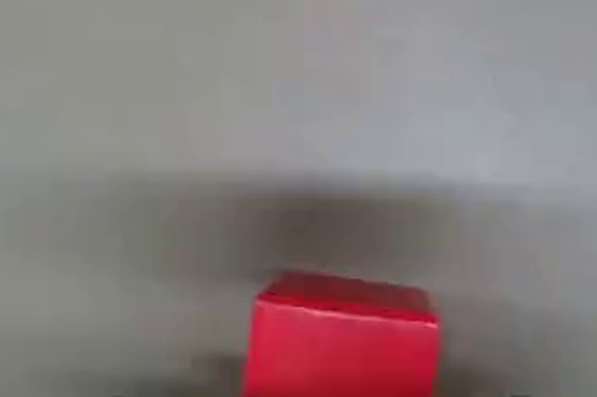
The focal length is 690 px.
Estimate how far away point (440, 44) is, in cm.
21.9
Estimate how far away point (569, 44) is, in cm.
21.8
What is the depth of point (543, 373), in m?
0.22
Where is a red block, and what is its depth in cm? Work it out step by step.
Location: (343, 362)
Endpoints: (247, 369), (432, 395)
Apparent size = √((432 - 247)² + (395 - 369)²) = 187 px
True size ≈ 4.8 cm
Depth = focal length × true size / apparent size = 690 × 4.8 / 187 = 17.7 cm
